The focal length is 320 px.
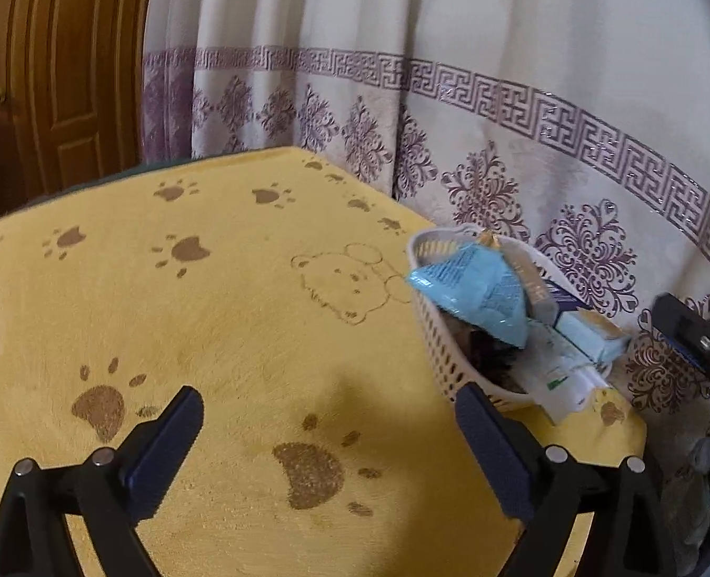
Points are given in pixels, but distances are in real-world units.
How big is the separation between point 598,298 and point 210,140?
30.74 inches

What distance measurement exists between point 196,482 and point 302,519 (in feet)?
0.213

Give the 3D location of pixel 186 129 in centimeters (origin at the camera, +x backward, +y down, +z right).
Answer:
(-70.1, -42.9, -44.0)

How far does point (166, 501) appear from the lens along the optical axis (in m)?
0.130

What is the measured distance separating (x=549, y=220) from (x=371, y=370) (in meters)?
0.231

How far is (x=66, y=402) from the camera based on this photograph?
0.479ft

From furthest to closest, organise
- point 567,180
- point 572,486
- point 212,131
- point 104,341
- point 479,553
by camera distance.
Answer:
point 212,131, point 567,180, point 104,341, point 479,553, point 572,486

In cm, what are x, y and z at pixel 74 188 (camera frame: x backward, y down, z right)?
(-34.3, -16.2, -43.1)

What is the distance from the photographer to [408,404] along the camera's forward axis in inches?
8.64

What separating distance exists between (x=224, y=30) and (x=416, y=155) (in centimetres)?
51.6

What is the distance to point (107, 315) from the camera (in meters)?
0.209

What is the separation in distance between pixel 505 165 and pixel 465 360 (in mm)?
224

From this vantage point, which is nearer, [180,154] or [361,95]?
[361,95]

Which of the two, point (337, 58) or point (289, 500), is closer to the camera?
point (289, 500)

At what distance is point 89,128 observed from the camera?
2.460 feet

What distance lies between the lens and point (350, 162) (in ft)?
1.663

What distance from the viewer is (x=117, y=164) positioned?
2.988ft

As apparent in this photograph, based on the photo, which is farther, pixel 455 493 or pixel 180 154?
pixel 180 154

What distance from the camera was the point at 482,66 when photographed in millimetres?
280

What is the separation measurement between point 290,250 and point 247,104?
1.912 ft

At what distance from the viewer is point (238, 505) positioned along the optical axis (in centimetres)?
14.2

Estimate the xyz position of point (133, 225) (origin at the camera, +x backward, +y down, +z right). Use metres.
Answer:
(-0.302, -0.074, -0.251)

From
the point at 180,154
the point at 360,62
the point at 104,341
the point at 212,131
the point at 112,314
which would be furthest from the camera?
the point at 180,154
